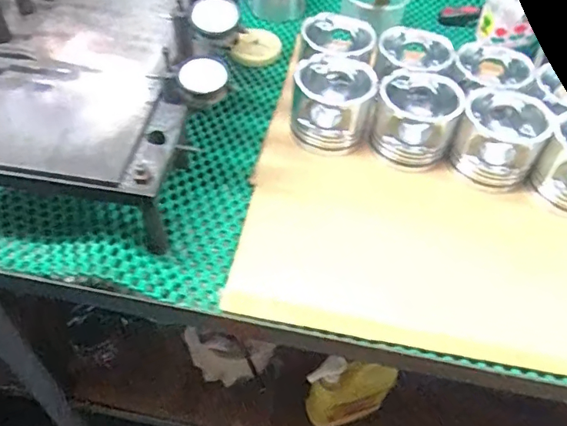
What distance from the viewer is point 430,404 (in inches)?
37.87

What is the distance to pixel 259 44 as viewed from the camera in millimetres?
922

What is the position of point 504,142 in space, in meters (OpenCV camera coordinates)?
(0.294, -0.094, 0.669)

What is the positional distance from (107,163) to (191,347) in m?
0.445

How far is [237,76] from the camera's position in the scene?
88.5 centimetres

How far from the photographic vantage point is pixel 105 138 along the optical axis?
0.557m

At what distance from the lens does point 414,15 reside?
3.857ft

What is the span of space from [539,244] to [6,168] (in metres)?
0.704

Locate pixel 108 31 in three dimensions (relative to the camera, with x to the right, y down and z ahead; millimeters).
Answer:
(-227, -235, 656)

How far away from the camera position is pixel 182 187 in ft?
2.260

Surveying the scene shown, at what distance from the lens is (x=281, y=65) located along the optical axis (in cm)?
91.6

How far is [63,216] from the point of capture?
0.635 m

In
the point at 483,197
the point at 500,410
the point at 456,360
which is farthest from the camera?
the point at 500,410

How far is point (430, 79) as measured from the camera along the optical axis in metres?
0.745

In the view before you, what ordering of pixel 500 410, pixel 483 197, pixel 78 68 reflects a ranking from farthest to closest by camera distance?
pixel 500 410 > pixel 483 197 > pixel 78 68

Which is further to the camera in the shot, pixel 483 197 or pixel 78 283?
pixel 483 197

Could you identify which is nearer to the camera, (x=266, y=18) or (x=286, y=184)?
(x=286, y=184)

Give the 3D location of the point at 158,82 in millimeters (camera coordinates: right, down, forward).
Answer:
(-143, -149, 579)

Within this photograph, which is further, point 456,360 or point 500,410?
point 500,410

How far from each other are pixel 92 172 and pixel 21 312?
50.6cm

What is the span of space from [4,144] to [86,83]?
0.142m

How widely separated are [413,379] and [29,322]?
2.353 feet

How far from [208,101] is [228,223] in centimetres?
16.9
